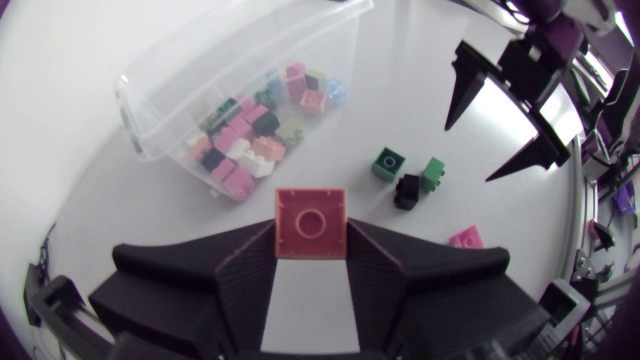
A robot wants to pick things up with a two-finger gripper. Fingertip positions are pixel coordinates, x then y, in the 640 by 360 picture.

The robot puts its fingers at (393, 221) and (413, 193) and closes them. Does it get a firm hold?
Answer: No

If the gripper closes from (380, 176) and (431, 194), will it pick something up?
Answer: No

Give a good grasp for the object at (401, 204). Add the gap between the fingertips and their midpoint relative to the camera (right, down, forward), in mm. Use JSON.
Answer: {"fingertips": [[396, 176], [412, 218]], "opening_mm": 57, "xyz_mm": [111, 40, 250]}

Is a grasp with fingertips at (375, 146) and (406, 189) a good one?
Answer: No

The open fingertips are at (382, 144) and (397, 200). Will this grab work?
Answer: No

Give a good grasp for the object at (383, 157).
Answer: [[362, 175], [410, 166]]

